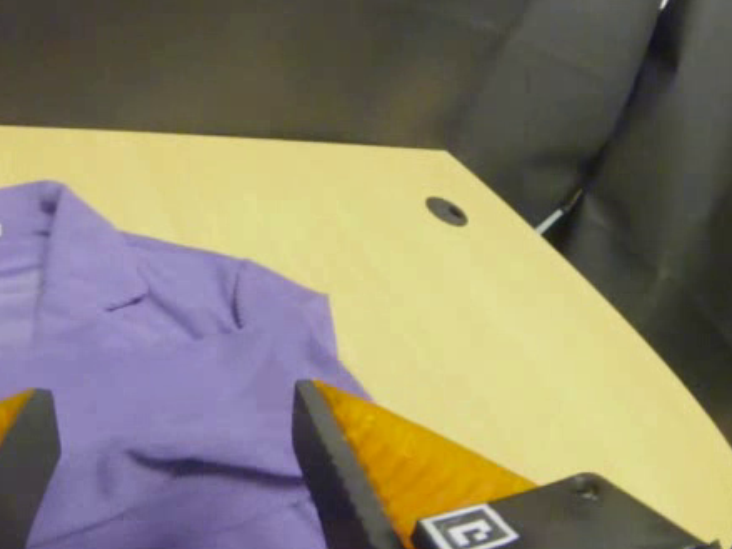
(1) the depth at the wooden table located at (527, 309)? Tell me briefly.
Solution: The wooden table located at (527, 309) appears at a camera distance of 502 mm.
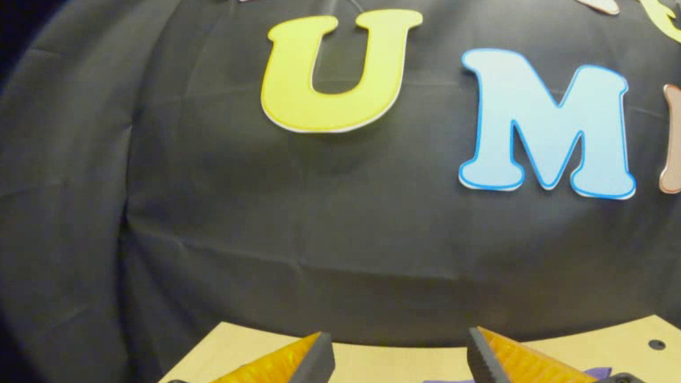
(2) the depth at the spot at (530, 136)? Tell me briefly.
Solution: The spot at (530, 136) appears at a camera distance of 396 mm.
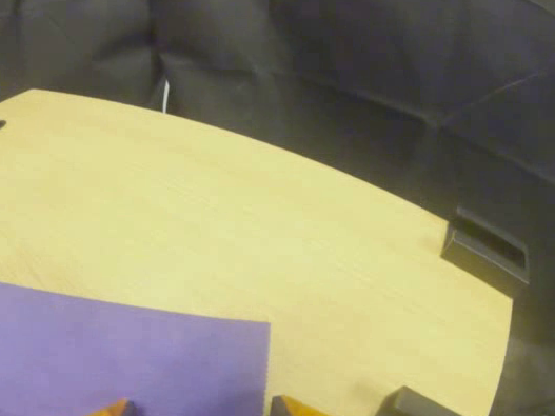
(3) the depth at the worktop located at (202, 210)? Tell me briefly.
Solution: The worktop located at (202, 210) appears at a camera distance of 234 mm.
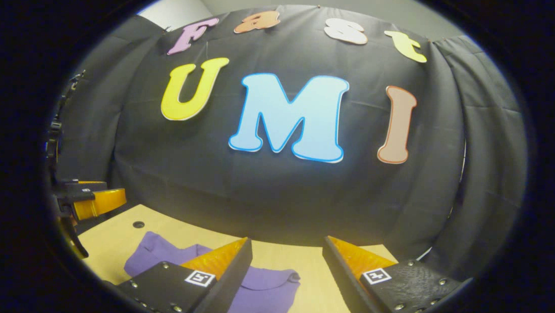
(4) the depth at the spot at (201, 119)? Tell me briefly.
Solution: The spot at (201, 119) appears at a camera distance of 514 mm.
